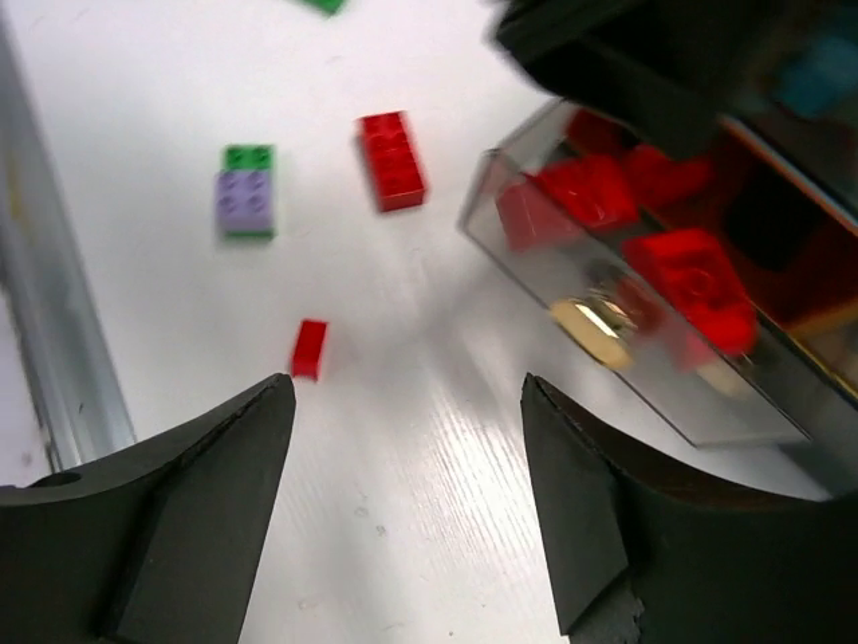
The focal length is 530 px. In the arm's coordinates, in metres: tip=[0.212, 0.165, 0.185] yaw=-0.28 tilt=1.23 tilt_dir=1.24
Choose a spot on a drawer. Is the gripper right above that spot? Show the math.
Drawer: pixel (536, 269)
Going straight down, the gripper lands at: (372, 453)
Error right in the picture ~ 0.065 m
Error up in the picture ~ 0.074 m
Picture right, in the arm's axes = (cos(yaw), sin(yaw)) = (cos(-0.28), sin(-0.28)) = (0.961, -0.276)
Picture up, in the arm's axes = (-sin(yaw), cos(yaw)) = (0.276, 0.961)
Move = error right * picture right + error up * picture up = 0.065 * (0.961, -0.276) + 0.074 * (0.276, 0.961) = (0.083, 0.053) m
Target = tip + move = (0.212, 0.165) + (0.083, 0.053) = (0.295, 0.218) m
Length of the move = sqrt(0.083**2 + 0.053**2) = 0.098 m
Lined up (within 0.02 m)? 0.098 >= 0.02, so no
